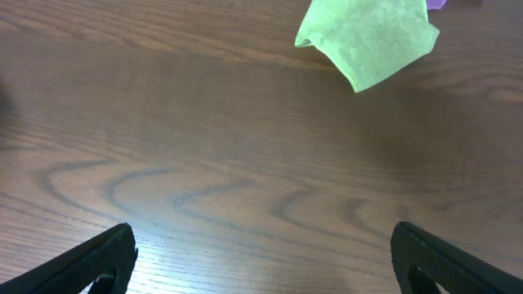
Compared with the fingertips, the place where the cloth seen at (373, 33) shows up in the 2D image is higher.
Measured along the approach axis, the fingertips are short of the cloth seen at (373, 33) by 13 inches.
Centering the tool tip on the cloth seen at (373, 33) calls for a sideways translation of 6 inches to the right.
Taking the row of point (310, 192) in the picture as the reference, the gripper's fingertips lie below it.
